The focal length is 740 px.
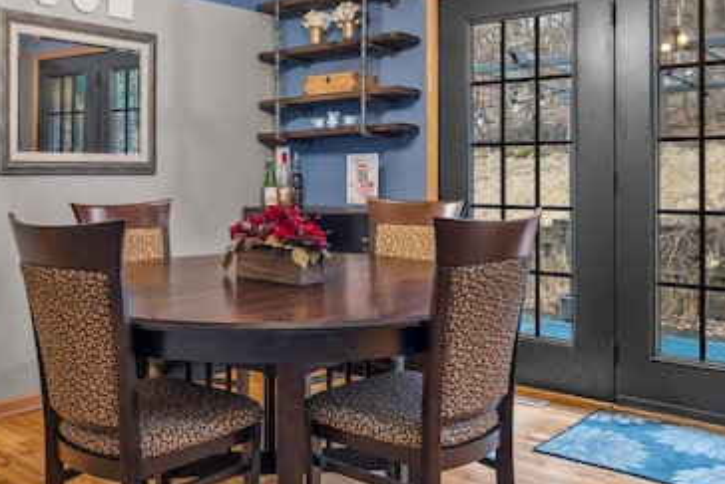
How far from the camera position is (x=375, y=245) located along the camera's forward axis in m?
3.13

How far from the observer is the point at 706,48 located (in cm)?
335

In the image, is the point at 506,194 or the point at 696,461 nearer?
the point at 696,461

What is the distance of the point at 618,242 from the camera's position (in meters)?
3.63

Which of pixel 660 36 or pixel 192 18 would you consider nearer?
pixel 660 36

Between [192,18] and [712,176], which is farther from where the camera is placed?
[192,18]

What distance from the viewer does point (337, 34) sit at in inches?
173

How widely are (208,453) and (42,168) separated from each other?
6.85 feet

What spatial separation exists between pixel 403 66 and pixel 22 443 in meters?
2.73

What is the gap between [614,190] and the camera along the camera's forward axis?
142 inches

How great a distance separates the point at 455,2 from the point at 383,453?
9.17 feet

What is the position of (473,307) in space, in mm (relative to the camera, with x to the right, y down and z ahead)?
(265, 156, 1854)

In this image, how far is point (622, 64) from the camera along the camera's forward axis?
3538 millimetres

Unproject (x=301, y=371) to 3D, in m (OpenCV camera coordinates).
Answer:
(-0.16, 0.33, 1.91)

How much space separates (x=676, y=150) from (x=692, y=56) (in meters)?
0.42

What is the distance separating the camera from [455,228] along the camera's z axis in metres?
1.75

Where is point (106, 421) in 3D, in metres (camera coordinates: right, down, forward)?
(-0.62, 0.43, 1.76)

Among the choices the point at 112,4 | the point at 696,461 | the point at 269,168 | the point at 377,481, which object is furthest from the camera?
the point at 269,168

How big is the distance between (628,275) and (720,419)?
702mm

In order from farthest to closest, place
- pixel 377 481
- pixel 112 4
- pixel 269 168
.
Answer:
pixel 269 168, pixel 112 4, pixel 377 481

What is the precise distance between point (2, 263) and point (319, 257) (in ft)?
6.20

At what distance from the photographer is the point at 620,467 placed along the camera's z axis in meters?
2.98

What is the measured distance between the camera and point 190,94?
13.5ft
